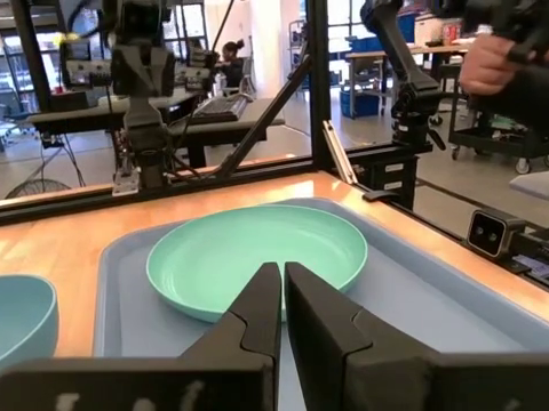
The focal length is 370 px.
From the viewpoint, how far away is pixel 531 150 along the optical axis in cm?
283.1

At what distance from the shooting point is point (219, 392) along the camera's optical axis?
0.116 ft

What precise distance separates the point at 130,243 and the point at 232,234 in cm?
14.5

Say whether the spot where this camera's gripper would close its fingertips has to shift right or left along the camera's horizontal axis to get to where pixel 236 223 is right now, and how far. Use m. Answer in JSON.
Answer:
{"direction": "left", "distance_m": 0.055}

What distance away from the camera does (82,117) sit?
1059mm

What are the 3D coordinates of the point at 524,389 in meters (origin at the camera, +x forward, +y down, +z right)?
(0.038, 0.018, 0.024)

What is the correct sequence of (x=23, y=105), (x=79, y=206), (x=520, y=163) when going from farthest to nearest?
1. (x=23, y=105)
2. (x=520, y=163)
3. (x=79, y=206)

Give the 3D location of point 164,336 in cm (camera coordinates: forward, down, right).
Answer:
(33.9, 12.3, -10.4)

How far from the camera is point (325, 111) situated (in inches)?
30.23

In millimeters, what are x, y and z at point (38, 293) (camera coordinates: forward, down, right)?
(302, 77, -205)

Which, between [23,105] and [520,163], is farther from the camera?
[23,105]

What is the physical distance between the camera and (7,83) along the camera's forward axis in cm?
440.2

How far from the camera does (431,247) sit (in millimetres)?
460

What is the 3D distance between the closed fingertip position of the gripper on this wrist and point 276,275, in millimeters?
14

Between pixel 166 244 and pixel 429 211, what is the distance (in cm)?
224.7

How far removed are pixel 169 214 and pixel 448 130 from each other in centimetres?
354.0

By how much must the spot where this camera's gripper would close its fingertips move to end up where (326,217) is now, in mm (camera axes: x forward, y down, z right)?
(371, -5, 64)

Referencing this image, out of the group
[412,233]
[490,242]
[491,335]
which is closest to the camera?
[491,335]

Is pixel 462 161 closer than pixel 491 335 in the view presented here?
No

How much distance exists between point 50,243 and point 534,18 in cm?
71.3

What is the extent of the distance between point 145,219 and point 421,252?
43.2cm

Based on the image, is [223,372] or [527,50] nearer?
[223,372]

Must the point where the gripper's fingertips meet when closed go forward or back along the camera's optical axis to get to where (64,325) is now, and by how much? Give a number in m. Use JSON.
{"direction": "forward", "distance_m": 0.251}

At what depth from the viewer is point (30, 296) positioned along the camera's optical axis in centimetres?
30.6

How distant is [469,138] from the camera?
3261 mm

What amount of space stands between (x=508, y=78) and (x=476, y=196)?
7.584 ft

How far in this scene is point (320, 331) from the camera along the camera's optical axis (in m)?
0.072
